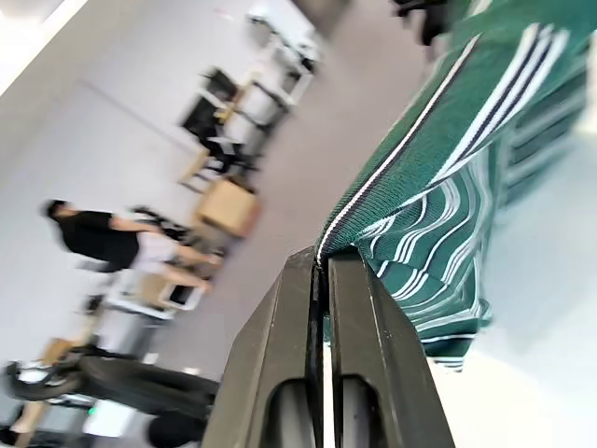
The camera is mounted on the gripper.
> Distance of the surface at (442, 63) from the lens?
roughly 10.6 cm
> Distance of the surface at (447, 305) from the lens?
roughly 17.3 cm
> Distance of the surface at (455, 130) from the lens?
roughly 9.4 cm
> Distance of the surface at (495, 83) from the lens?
roughly 9.6 cm
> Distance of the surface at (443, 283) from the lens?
roughly 15.9 cm
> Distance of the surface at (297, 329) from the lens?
roughly 6.1 cm
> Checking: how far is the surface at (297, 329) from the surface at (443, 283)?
roughly 12.5 cm
